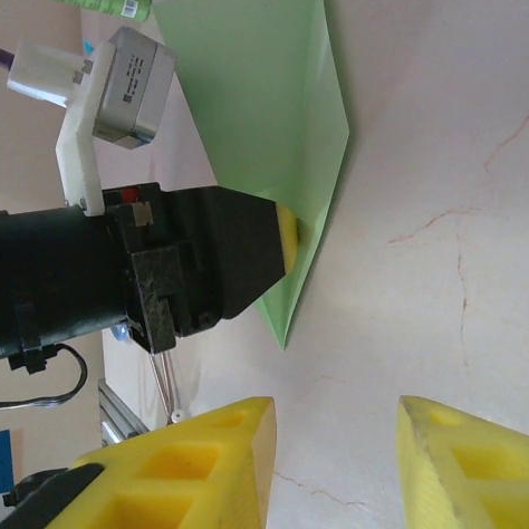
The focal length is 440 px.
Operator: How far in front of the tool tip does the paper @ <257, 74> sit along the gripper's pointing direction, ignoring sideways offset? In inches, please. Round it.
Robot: 8
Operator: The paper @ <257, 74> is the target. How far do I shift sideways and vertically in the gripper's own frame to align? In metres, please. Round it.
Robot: 0.05 to the left, 0.06 up
